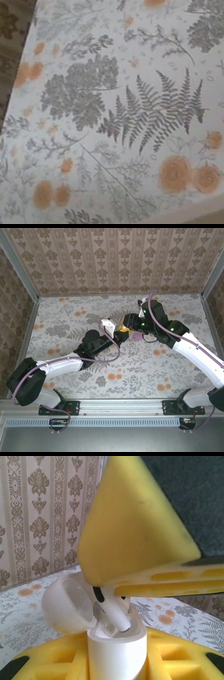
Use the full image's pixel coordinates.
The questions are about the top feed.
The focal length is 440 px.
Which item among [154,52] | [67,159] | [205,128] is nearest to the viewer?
[205,128]

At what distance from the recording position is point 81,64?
0.624m

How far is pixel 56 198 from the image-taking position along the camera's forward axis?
1.897ft

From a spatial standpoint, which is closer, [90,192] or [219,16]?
[219,16]

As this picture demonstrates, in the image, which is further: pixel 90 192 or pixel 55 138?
pixel 55 138

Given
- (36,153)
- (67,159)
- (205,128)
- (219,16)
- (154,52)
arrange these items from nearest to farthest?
(205,128) → (219,16) → (154,52) → (67,159) → (36,153)

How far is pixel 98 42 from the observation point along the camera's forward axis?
2.003 feet

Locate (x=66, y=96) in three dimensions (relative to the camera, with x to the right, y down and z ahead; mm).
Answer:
(-63, -22, 627)

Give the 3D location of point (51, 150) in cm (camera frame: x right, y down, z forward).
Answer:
(-8.1, 5.4, 61.3)

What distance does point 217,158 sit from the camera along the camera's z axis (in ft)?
1.397

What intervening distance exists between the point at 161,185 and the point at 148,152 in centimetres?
4.4

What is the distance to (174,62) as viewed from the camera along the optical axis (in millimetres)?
502

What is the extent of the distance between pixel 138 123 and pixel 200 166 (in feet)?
0.343

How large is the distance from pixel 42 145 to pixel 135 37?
0.669 ft

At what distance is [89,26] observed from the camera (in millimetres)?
637

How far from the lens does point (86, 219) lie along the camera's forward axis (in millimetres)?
529

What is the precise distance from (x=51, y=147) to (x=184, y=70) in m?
0.229

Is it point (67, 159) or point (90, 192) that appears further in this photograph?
point (67, 159)

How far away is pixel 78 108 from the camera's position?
1.971ft

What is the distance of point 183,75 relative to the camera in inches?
19.18

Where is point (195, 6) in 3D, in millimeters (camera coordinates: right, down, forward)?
(99, -125, 505)

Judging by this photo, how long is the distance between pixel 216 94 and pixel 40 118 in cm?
29.8

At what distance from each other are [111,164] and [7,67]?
0.370 meters
